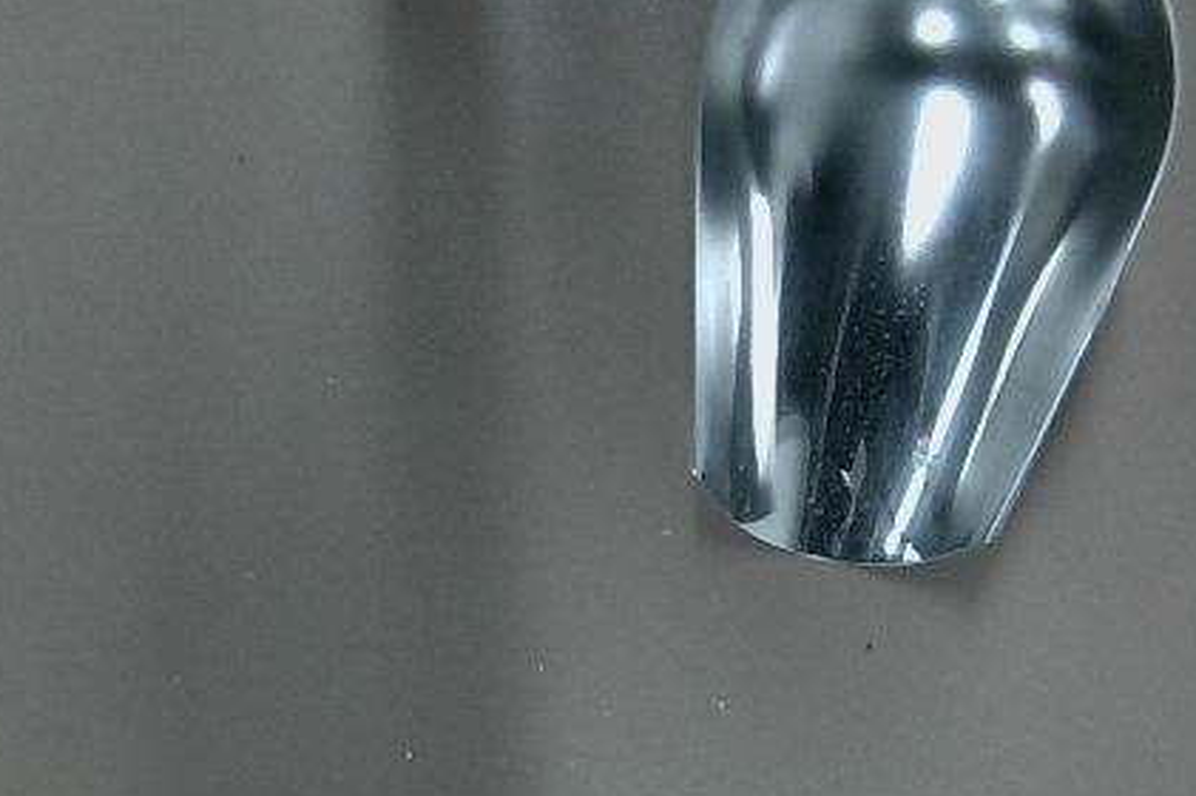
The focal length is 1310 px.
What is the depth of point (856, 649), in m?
0.311
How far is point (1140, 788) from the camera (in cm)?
31.2
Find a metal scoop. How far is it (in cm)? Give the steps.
Location: (941, 75)
Edges: (701, 225), (1135, 234)
Size in the image = √((1135 - 701)² + (234 - 225)²) = 434 px
Real size ≈ 9.4 cm
Depth = focal length · real size / size in the image = 1310 · 9.4 / 434 = 28.4 cm
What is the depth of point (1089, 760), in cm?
31.2
